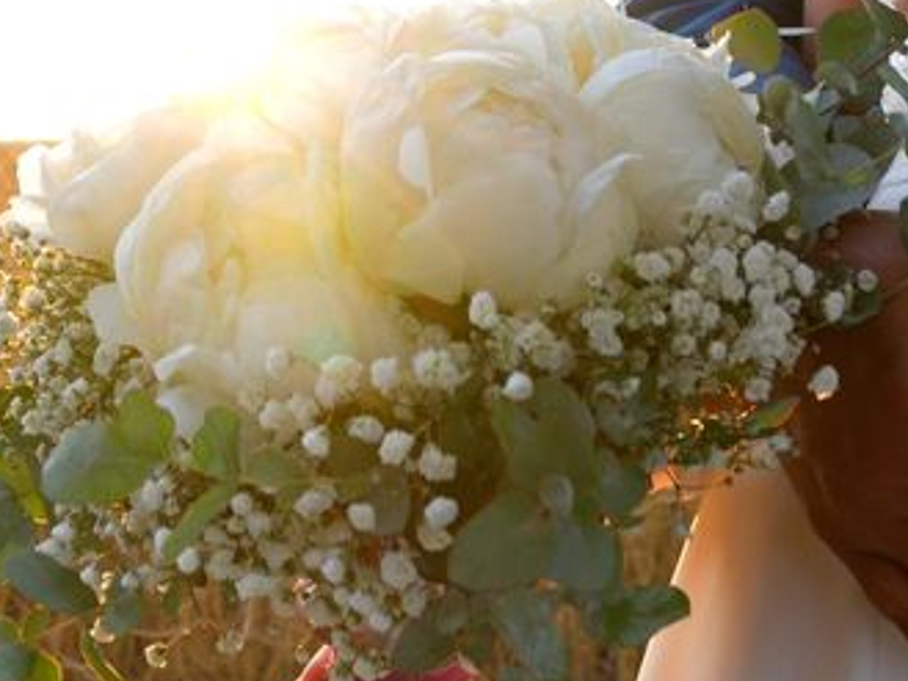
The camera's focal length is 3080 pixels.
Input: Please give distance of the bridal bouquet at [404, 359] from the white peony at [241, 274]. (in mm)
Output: 53mm
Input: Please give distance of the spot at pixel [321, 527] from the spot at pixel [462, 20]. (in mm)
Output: 158mm
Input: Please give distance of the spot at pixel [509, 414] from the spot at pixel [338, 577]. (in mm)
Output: 72mm
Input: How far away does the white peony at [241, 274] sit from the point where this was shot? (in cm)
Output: 88cm
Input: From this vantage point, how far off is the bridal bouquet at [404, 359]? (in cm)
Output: 87cm
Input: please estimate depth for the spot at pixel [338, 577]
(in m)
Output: 0.87m
